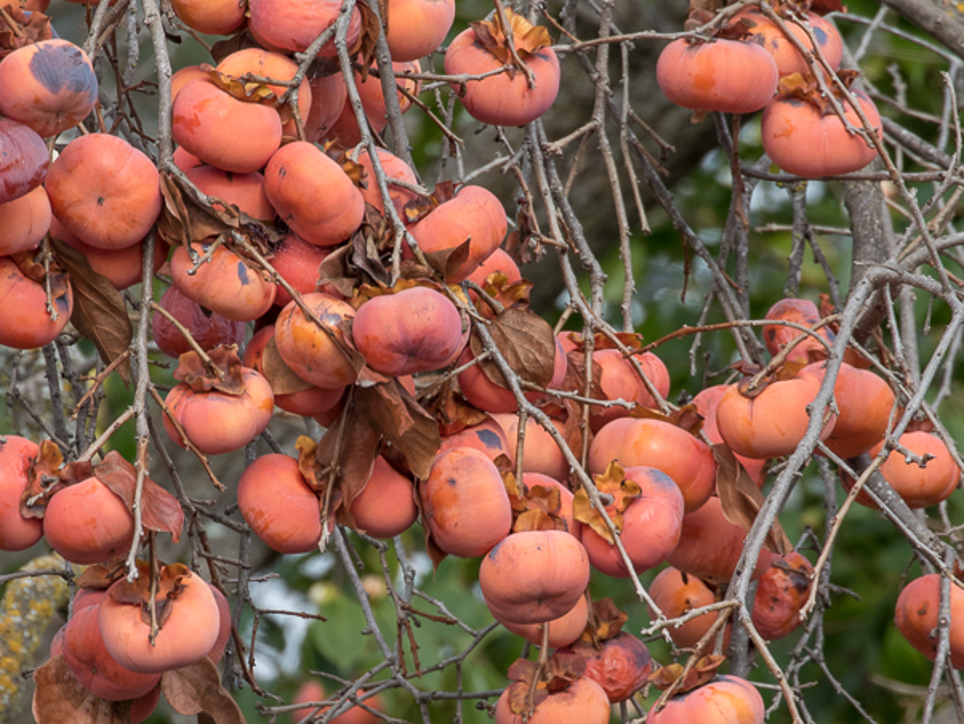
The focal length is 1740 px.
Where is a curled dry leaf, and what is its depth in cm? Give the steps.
Position in the image: (96, 308)
Edge pixels: (56, 239), (130, 380)
Size in pixels = sqrt((130 - 56)**2 + (380 - 239)**2) = 159 px
Actual size ~ 9.1 cm
Depth = focal length * actual size / size in pixels = 1740 * 9.1 / 159 = 99.6 cm
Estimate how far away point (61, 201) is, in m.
0.961
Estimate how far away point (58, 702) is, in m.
0.995
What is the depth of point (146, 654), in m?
0.908
